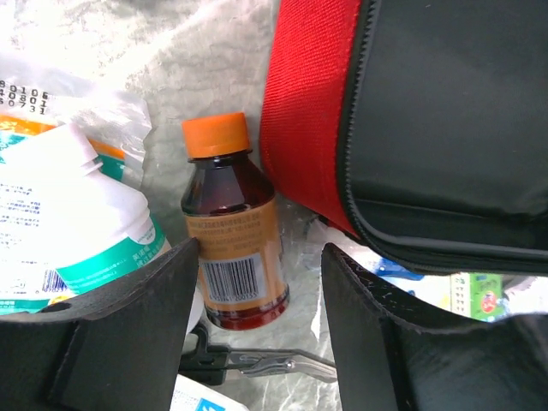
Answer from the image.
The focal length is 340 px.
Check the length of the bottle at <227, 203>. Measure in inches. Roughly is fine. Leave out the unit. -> 4
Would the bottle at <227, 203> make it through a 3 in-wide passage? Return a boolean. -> true
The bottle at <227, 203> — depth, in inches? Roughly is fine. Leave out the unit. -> 6
